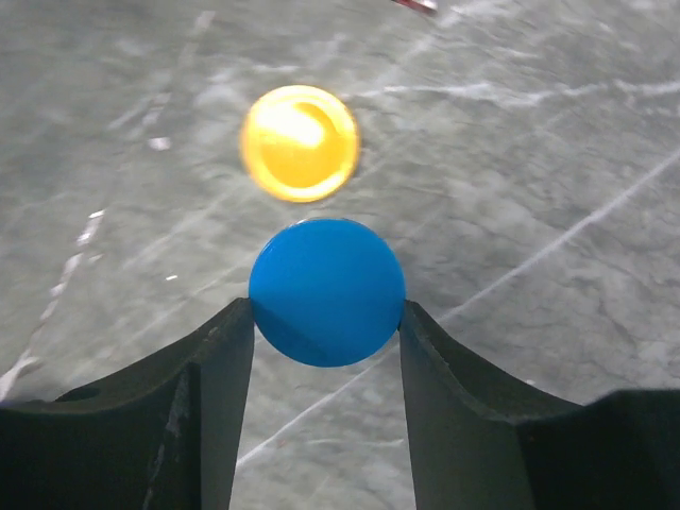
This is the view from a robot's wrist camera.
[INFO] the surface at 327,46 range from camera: 19.8 cm.
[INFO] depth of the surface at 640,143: 19.9 cm.
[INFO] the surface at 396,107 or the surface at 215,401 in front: The surface at 215,401.
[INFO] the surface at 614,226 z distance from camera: 20.4 cm.
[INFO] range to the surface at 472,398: 7.1 cm.
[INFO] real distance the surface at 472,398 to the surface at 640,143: 18.3 cm.
